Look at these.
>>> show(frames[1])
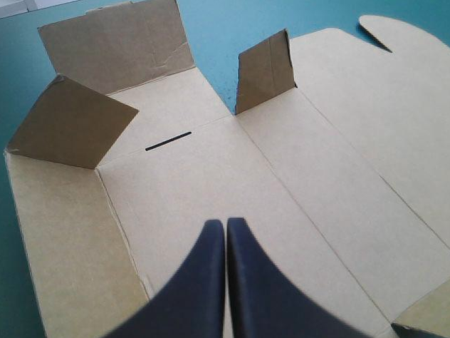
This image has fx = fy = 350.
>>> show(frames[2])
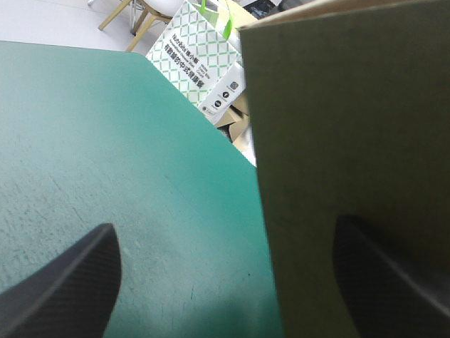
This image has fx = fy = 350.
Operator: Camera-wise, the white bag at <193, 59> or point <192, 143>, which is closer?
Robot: Point <192, 143>.
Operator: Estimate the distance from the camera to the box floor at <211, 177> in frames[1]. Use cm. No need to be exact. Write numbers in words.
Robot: Thirty-nine centimetres.
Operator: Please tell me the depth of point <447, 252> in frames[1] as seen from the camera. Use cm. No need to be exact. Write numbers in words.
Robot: Thirty-six centimetres.
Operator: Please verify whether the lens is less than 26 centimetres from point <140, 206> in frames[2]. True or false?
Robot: False.
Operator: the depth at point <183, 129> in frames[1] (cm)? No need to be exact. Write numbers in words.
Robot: Forty-three centimetres.
